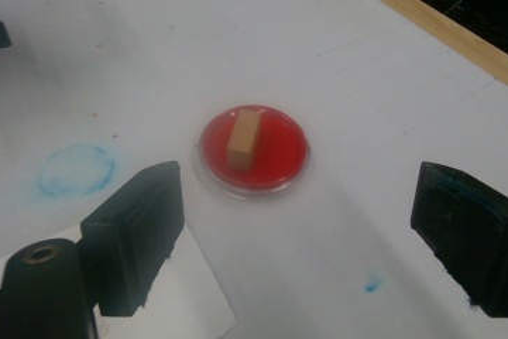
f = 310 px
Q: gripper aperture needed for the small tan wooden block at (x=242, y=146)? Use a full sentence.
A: The physical width of the small tan wooden block at (x=242, y=146) comes out to 0.7 inches.
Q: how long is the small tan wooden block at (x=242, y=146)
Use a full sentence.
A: Along its longest axis, the small tan wooden block at (x=242, y=146) measures 1.6 inches.
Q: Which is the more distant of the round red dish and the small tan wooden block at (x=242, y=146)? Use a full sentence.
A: Given the round red dish and the small tan wooden block at (x=242, y=146), the farther one from the lens is the round red dish.
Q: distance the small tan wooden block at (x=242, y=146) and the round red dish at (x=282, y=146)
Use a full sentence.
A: The 3D distance between the small tan wooden block at (x=242, y=146) and the round red dish at (x=282, y=146) comes to 1.7 inches.
